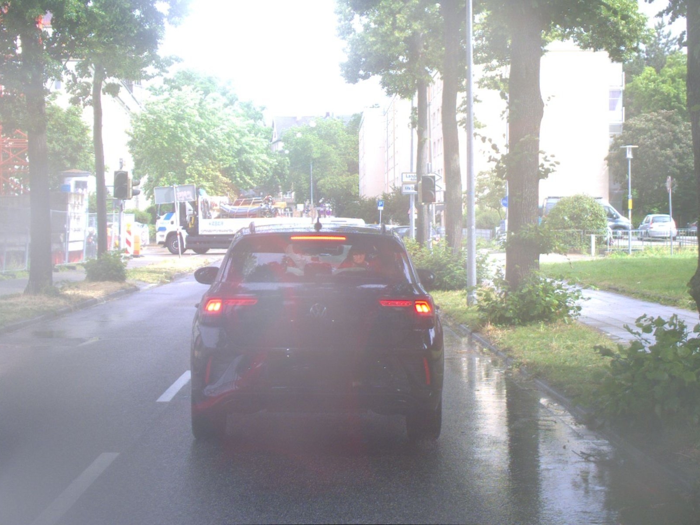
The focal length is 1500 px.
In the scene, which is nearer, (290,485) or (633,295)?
(290,485)

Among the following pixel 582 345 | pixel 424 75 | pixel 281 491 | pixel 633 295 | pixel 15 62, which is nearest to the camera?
pixel 281 491

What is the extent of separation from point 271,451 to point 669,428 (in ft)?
8.61

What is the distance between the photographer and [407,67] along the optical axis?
154ft

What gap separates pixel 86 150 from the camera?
7541 cm

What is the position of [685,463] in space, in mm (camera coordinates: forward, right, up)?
(9233, 2065, -1225)

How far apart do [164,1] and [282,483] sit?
21082 mm

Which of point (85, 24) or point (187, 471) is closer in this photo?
point (187, 471)

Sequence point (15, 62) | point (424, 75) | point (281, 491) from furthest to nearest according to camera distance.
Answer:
point (424, 75) → point (15, 62) → point (281, 491)

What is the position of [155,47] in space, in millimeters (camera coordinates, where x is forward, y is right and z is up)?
(31059, -4042, 4440)

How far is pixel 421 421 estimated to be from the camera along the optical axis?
32.3 feet

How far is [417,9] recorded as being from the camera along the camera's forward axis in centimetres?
4496

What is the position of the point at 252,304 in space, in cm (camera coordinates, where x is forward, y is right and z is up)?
(986, -64, -27)

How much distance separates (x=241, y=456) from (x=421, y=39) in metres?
36.6

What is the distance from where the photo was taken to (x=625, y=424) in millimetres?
9962

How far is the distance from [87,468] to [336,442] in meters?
1.61

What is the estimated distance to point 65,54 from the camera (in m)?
29.2

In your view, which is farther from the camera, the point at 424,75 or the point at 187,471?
the point at 424,75

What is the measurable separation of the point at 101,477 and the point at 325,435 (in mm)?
1462

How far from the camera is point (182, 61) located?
116ft

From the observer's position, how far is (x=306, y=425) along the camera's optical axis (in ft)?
32.2

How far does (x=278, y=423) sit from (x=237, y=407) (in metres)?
0.29

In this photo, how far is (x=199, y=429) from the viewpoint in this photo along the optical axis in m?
9.89
